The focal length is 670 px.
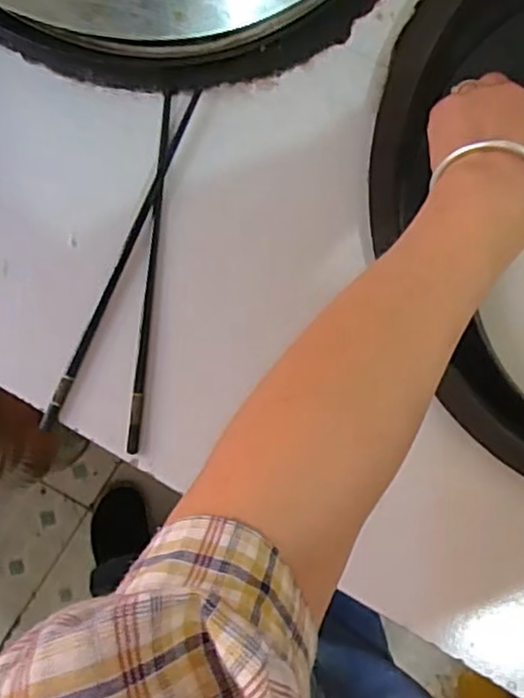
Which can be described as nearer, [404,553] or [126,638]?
[126,638]

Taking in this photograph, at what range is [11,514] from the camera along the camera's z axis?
1.126 meters

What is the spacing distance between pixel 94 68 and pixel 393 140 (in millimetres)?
193

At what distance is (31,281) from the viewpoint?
447 millimetres

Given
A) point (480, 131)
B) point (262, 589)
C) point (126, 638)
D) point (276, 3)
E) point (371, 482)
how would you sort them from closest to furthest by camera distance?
point (126, 638) < point (262, 589) < point (371, 482) < point (480, 131) < point (276, 3)

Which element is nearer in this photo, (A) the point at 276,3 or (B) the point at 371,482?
(B) the point at 371,482

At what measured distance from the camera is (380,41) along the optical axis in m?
0.443

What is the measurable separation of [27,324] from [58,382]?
4.2 cm

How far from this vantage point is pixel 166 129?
44.6 cm

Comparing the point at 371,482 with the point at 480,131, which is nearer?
the point at 371,482

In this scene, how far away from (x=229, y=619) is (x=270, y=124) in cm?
35.5

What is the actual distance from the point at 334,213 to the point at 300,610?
290mm

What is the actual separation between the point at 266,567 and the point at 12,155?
1.130ft

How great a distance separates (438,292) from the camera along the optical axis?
0.287m

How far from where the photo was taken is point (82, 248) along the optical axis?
44.5cm

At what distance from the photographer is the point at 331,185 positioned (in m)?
0.445

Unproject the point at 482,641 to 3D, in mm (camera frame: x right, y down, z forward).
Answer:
(150, 199, 429)

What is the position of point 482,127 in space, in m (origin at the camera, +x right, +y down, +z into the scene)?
(0.119, -0.118, 0.355)

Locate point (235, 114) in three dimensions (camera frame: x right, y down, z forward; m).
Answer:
(-0.015, -0.151, 0.446)

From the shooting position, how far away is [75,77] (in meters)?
0.447

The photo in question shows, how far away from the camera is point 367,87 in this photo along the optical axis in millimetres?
442

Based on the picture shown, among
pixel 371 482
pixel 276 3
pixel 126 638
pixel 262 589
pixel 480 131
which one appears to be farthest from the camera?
pixel 276 3

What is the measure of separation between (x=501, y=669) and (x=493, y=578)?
6.3cm
